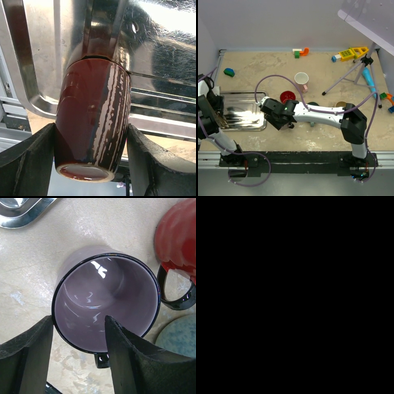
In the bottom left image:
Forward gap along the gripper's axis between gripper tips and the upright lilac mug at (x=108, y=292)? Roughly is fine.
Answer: Projected onto the approach axis, the distance from the fingertips to the upright lilac mug at (x=108, y=292) comes to 0.07 m.
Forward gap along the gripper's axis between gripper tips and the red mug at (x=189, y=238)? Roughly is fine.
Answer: Projected onto the approach axis, the distance from the fingertips to the red mug at (x=189, y=238) comes to 0.05 m.
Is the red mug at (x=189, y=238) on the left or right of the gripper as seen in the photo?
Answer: With respect to the fingers, the red mug at (x=189, y=238) is located on the right.
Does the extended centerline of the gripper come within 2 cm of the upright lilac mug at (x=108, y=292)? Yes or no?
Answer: No
